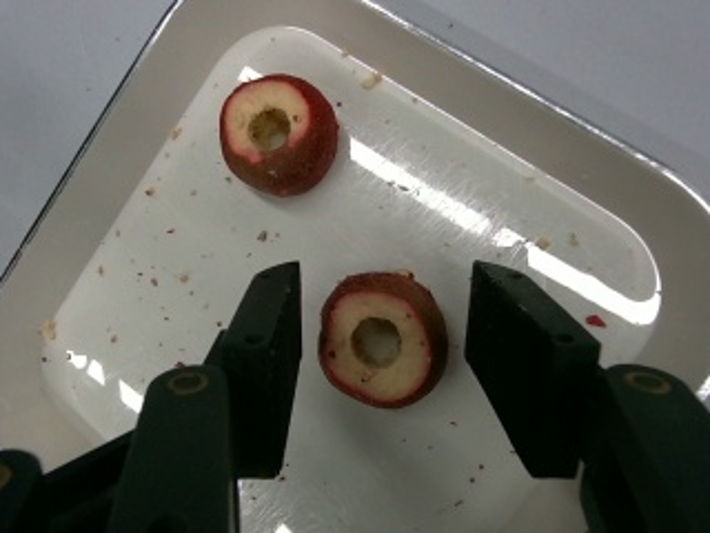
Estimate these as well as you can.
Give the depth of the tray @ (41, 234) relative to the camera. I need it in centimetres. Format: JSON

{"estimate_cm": 12.9}

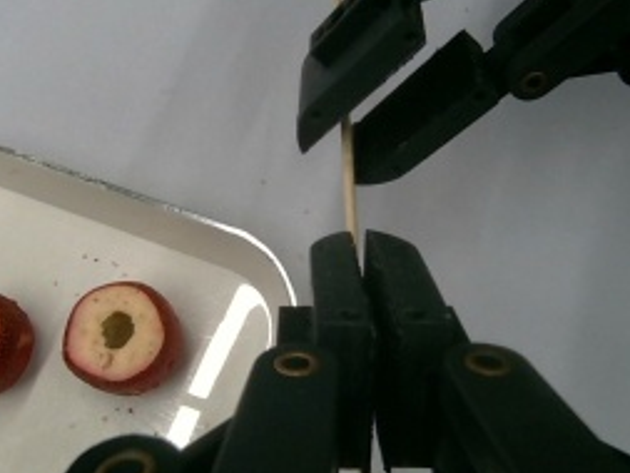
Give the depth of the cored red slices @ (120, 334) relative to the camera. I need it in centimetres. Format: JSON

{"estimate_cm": 14.3}

